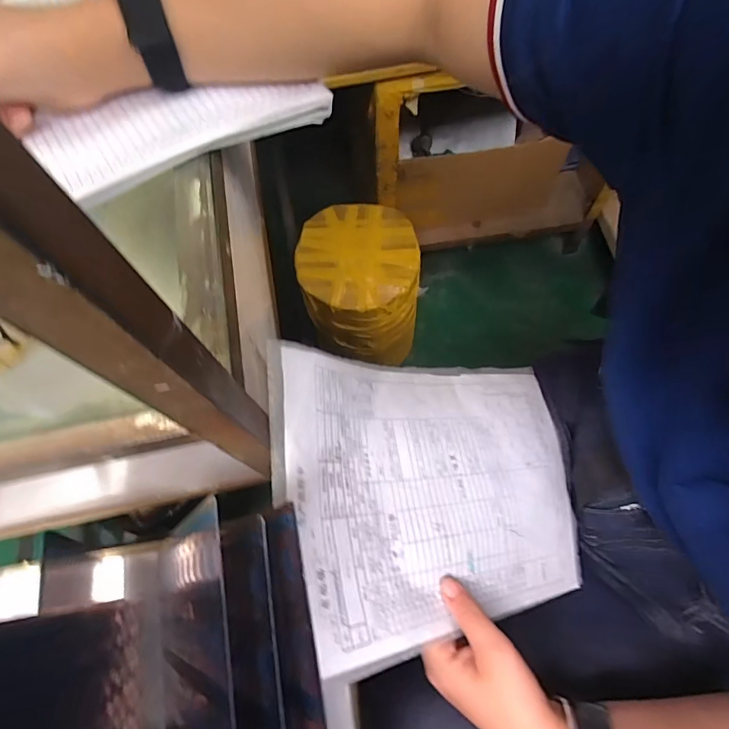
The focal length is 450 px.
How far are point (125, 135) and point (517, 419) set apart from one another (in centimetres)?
39.8

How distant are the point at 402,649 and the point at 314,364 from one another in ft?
0.671

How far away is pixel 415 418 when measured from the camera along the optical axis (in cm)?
40.4

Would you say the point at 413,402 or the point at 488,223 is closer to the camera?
the point at 413,402

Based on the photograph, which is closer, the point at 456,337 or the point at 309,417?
the point at 309,417

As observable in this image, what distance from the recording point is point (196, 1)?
267 mm

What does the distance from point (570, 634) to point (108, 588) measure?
44.5 centimetres

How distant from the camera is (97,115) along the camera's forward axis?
0.300 meters

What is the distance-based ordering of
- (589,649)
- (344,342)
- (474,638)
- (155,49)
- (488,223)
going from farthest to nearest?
(488,223) > (344,342) > (589,649) > (474,638) > (155,49)

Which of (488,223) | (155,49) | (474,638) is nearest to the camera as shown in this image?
(155,49)

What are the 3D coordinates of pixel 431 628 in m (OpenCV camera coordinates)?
(0.048, 0.190, 0.327)

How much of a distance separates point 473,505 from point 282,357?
0.206 meters

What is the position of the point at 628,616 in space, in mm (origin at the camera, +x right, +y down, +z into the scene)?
(239, 228, 411)

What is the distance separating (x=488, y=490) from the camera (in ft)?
1.317

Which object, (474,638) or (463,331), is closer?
(474,638)

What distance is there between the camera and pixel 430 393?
1.395 ft

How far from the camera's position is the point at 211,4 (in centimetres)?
27.0

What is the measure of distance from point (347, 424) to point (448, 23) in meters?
0.275

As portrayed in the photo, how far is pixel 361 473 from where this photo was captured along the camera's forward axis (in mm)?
351

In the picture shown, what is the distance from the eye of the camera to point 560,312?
1.116 metres

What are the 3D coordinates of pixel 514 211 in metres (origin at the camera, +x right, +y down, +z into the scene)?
(0.341, -0.350, 1.037)

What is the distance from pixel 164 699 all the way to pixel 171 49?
54.7 centimetres

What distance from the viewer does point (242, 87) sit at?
30.7 centimetres
